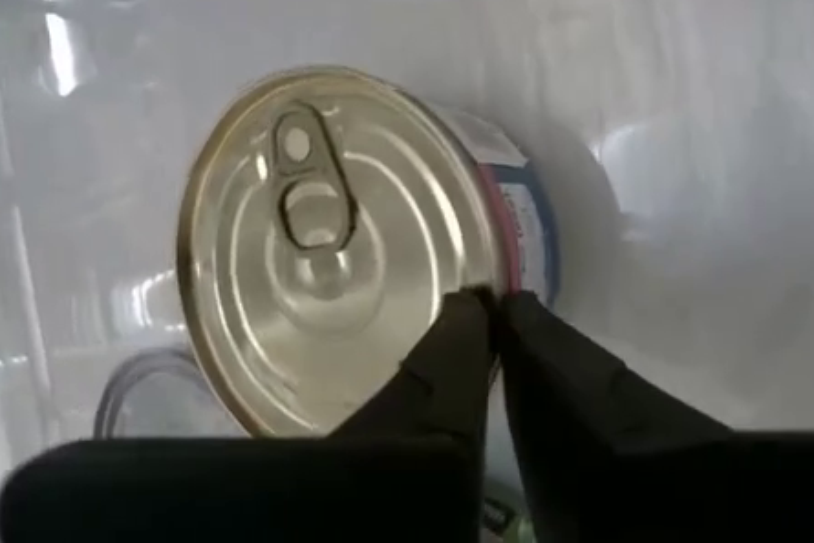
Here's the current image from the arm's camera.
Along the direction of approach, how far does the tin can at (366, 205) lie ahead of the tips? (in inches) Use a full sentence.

The approach depth from the fingertips to the tin can at (366, 205) is about 0.4 in.

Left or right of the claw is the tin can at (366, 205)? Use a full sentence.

In this image, the tin can at (366, 205) sits on the gripper's left.

